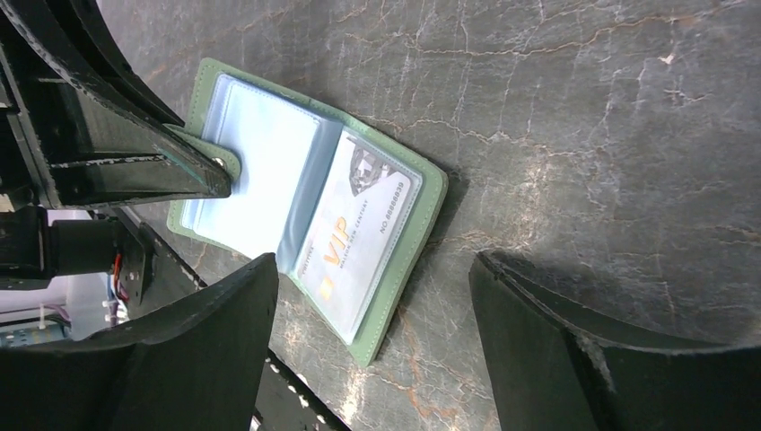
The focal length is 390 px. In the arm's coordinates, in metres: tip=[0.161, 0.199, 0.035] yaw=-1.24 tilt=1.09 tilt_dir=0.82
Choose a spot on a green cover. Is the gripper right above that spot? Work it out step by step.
Green cover: at (363, 349)
Where the gripper would land: (414, 255)
Error right in the image ≈ -0.031 m
Error up in the image ≈ -0.047 m
Image right, in the arm's axes = (cos(yaw), sin(yaw)) = (cos(-1.24), sin(-1.24)) = (0.325, -0.946)
Image up, in the arm's axes = (-sin(yaw), cos(yaw)) = (0.946, 0.325)
Move = error right × image right + error up × image up = -0.031 × (0.325, -0.946) + (-0.047) × (0.946, 0.325) = (-0.055, 0.014) m
Target = tip + move = (0.161, 0.199) + (-0.055, 0.014) = (0.106, 0.213) m
Distance to move = √((-0.055)² + 0.014²) = 0.057 m
Lined up (within 0.02 m)? 0.057 ≥ 0.02, so no
